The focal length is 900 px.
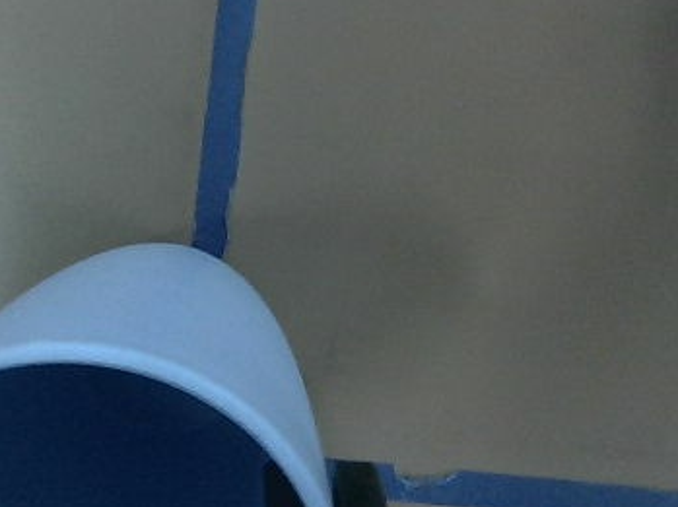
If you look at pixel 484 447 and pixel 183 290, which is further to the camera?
pixel 484 447

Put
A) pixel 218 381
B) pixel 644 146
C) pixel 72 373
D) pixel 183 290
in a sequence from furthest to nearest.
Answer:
pixel 644 146 → pixel 72 373 → pixel 183 290 → pixel 218 381

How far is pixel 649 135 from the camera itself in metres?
0.238

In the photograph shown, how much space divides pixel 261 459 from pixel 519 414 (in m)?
0.071

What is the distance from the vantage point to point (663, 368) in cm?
24.5

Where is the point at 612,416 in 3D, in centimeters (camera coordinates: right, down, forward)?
(7.1, 4.2, 24.5)

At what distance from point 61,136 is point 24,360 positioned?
11.3cm

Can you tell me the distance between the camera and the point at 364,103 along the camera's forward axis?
23.0 centimetres

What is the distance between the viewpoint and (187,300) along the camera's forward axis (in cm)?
16.6

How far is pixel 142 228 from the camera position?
228 mm

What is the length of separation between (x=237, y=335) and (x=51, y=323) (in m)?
0.037

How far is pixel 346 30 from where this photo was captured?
0.228m

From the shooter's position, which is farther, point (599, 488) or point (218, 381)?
point (599, 488)

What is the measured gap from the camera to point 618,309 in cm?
24.2

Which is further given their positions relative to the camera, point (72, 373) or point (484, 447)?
point (484, 447)

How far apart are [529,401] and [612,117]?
7.6 centimetres

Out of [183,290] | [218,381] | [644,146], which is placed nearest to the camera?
[218,381]

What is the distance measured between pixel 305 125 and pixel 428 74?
34 mm

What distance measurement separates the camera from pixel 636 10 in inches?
9.23

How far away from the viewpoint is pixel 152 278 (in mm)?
174

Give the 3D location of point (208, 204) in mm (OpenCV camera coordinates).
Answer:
(-33, -12, 229)

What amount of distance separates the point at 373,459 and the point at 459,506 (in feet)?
0.084

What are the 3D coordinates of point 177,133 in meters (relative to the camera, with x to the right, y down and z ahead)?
(-0.041, -0.031, 0.226)
